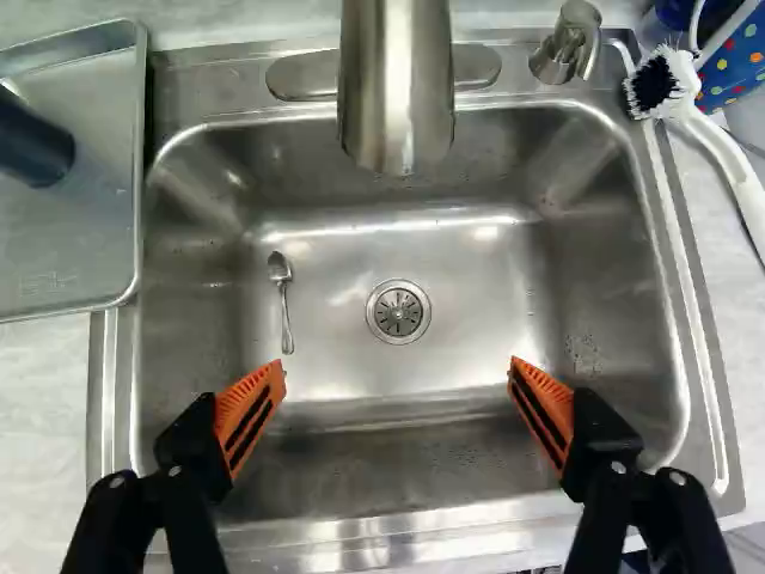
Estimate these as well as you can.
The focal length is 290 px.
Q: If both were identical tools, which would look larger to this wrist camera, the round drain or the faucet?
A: the faucet
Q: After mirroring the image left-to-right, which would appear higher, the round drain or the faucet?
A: the faucet
